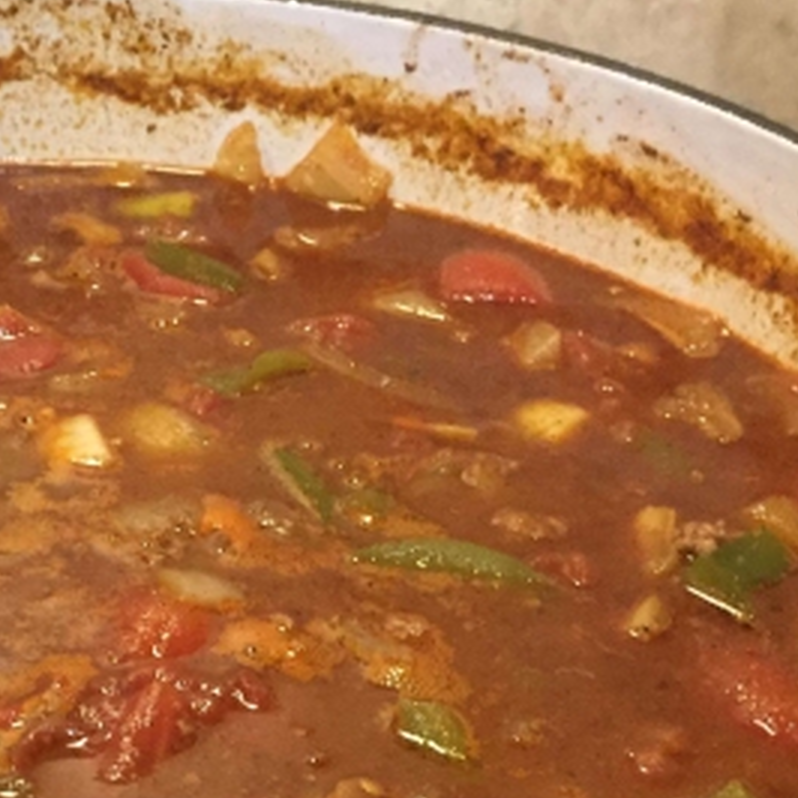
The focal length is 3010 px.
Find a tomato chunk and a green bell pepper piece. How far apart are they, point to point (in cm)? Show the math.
Tomato chunk: pixel (145, 718), depth ~ 50.3 cm
Green bell pepper piece: pixel (451, 559), depth ~ 54.7 cm
Difference across the image ~ 6.2 cm
Depth difference = 54.7 - 50.3 = 4.4 cm
Total distance = sqrt(difference across the image**2 + depth difference**2) = sqrt(6.2**2 + 4.4**2) = 7.6 cm
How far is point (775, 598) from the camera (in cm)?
54.9
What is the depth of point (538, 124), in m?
0.65
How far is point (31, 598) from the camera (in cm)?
53.2
